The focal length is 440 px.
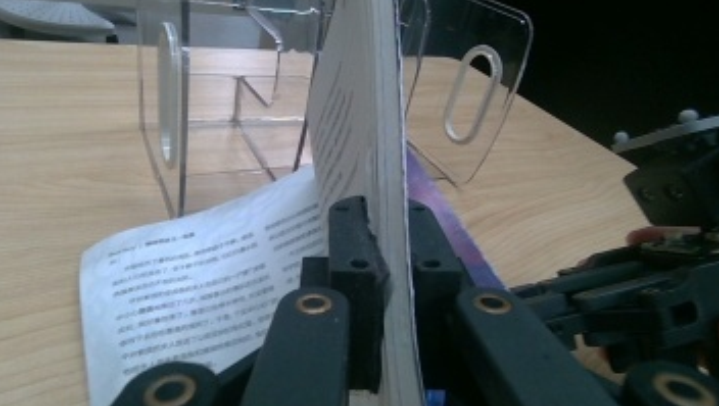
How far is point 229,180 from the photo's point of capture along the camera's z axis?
0.32 metres

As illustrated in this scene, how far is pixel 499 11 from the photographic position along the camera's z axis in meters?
0.33

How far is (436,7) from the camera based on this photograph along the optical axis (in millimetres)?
354

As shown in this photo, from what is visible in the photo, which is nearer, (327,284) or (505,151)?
(327,284)

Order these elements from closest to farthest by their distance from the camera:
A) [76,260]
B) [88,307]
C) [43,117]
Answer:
1. [88,307]
2. [76,260]
3. [43,117]

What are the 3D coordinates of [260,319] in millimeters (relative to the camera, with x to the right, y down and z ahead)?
(-49, 57, 213)

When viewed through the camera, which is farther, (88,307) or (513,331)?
(88,307)

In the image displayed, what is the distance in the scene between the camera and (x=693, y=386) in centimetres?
5.8

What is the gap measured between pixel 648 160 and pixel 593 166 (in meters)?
0.33

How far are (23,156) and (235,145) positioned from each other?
145 mm

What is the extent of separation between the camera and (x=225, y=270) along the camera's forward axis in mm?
232

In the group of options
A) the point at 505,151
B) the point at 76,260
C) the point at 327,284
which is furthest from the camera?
the point at 505,151

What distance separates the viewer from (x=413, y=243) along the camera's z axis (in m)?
0.09

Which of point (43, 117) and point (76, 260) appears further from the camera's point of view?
point (43, 117)

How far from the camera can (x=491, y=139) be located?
0.36m

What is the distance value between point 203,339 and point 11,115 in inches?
9.76

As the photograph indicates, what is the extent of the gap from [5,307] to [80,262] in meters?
0.04

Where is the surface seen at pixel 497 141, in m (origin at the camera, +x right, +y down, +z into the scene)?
(0.152, -0.068, 0.505)

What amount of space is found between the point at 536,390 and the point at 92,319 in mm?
210

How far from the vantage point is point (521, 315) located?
0.07 metres

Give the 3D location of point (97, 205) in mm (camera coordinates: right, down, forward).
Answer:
(-161, 1, 262)

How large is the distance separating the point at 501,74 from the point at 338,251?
30.0 cm

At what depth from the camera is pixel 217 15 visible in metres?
0.28
